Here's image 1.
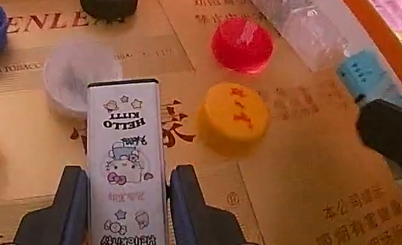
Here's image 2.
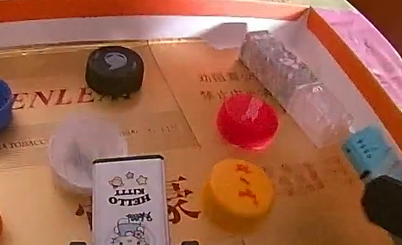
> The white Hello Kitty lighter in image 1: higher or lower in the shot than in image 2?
higher
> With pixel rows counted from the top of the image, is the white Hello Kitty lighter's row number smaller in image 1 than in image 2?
yes
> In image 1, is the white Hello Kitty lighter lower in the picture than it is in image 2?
no
